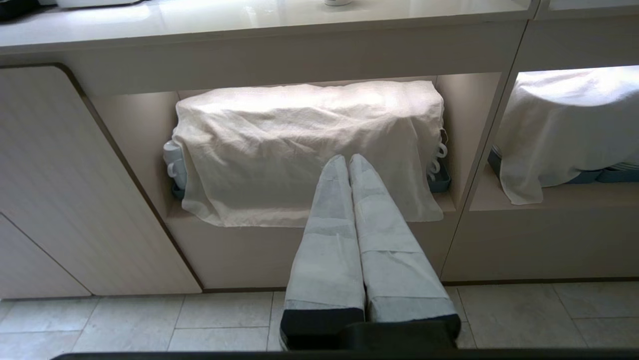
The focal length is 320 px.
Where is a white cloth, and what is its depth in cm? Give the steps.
Location: (304, 150)
Edge pixels: (185, 160), (438, 149)
Apparent size = √((438 − 185)² + (160 − 149)²) = 253 px
Real size ≈ 67.6 cm
Depth = focal length × real size / apparent size = 320 × 67.6 / 253 = 85.5 cm
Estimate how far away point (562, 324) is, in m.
1.032
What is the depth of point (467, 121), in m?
0.766
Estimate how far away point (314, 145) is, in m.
0.850
